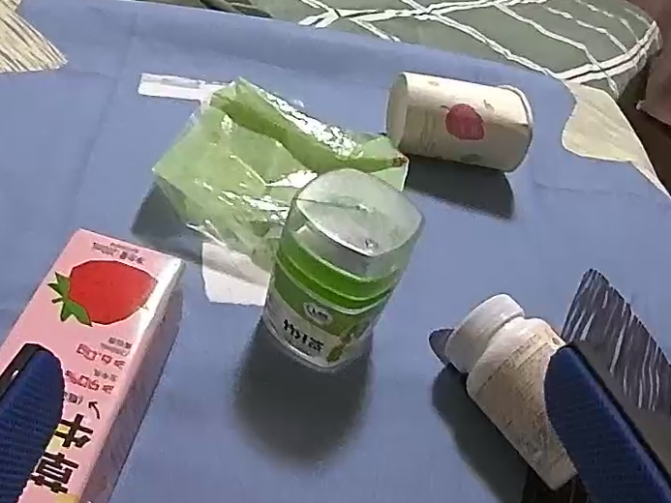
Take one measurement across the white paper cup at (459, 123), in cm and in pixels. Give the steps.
Real span ≈ 5.3 cm
Edge pixels: (454, 159), (465, 82)
Span in pixels = √((465 - 454)² + (159 - 82)²) = 78 px
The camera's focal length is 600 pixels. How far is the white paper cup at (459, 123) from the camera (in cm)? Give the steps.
Depth = focal length × real span / span in pixels = 600 × 5.3 / 78 = 40.8 cm
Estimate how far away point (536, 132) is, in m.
0.47
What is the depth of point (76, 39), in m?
0.43
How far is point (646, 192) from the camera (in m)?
0.45
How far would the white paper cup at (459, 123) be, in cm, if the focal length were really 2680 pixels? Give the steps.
Depth = focal length × real span / span in pixels = 2680 × 5.3 / 78 = 182.1 cm
